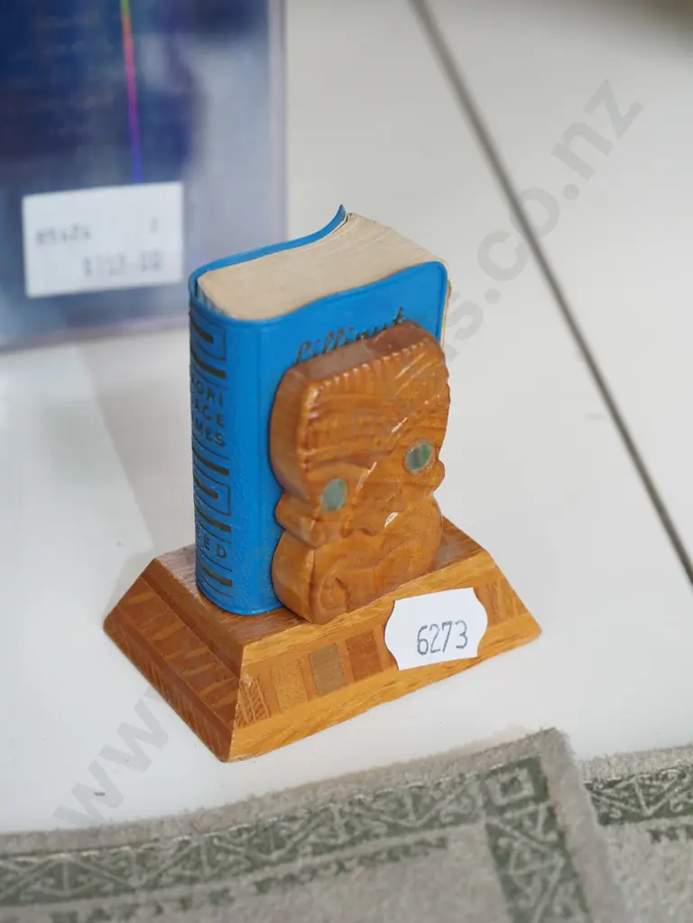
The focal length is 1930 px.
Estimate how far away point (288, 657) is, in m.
0.294
